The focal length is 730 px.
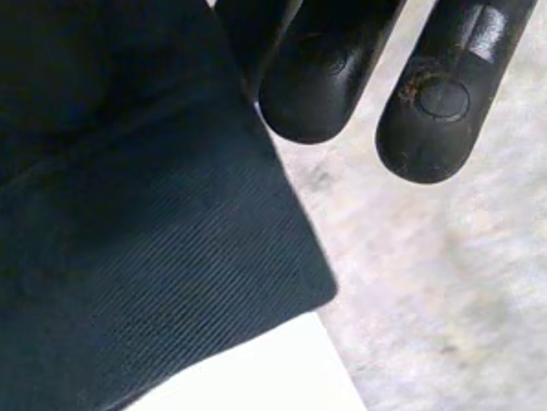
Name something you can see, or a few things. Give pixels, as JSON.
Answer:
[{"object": "garment", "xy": [101, 257]}]

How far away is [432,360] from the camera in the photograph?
0.715 meters

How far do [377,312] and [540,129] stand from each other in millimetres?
230

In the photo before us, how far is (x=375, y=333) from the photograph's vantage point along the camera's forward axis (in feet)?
2.409

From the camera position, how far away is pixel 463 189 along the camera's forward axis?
68.0 centimetres

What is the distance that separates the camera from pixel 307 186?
739mm

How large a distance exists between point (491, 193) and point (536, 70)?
11.4cm

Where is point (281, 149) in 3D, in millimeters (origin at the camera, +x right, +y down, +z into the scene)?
(7, -58, 743)

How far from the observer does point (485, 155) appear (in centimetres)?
66.7

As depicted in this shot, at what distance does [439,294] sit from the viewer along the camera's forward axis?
0.703 m

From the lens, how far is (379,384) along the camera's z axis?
741 mm

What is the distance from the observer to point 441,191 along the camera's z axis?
68.8cm

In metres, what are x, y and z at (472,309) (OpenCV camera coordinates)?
(0.181, 0.094, 0.693)
